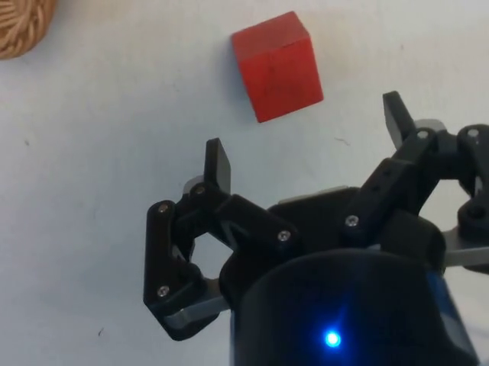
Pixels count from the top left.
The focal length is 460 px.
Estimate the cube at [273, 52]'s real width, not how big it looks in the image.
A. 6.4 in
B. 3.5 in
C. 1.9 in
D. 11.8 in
C.
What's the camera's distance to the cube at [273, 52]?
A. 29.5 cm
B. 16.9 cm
A.
